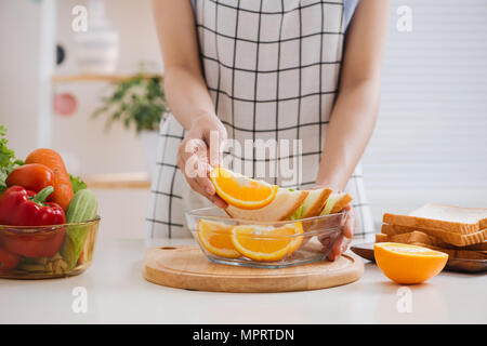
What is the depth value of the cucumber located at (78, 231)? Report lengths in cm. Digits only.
93.8
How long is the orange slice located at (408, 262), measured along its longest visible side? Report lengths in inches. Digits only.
3.0
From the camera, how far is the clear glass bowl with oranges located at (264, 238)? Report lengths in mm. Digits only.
944
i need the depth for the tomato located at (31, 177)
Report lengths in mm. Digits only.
955
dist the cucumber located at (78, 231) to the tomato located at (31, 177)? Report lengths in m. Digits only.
0.086
